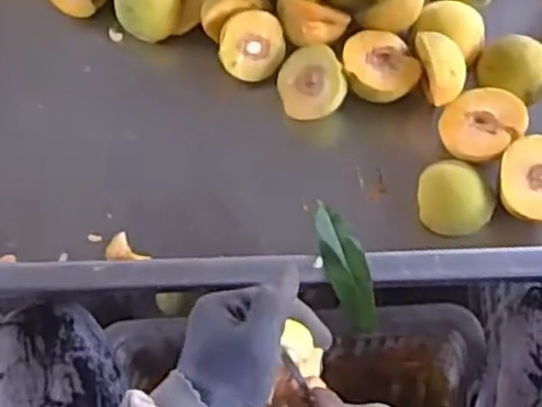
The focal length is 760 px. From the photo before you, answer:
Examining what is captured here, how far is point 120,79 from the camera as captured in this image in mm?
665

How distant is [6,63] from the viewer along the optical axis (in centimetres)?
68.0

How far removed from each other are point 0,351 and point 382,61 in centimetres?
38.5

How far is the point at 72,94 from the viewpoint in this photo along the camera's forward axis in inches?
26.02

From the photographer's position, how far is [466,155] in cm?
58.3

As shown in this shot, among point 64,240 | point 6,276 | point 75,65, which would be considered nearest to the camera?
point 6,276

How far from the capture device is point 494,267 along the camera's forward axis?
0.527 metres

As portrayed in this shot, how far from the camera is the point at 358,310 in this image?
0.524m

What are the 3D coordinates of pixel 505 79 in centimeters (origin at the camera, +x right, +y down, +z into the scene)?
(19.1, -10.1, 62.6)

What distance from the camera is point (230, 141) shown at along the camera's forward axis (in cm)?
63.0

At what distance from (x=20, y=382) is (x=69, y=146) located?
194 millimetres

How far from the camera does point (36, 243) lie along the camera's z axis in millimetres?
608

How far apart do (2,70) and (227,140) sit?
218mm

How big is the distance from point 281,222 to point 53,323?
20.1 centimetres

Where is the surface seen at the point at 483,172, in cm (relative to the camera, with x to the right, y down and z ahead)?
(16.9, -2.5, 61.1)

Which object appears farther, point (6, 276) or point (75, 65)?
point (75, 65)

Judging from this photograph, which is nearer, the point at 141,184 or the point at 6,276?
the point at 6,276

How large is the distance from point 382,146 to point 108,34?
265 millimetres

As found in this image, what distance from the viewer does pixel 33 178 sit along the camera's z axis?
0.631m

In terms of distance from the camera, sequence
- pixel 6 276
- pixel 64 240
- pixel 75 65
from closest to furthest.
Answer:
pixel 6 276 → pixel 64 240 → pixel 75 65

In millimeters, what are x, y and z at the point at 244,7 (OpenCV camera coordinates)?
(-22, -162, 630)

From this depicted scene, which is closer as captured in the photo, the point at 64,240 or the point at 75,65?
the point at 64,240

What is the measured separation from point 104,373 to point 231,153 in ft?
0.674
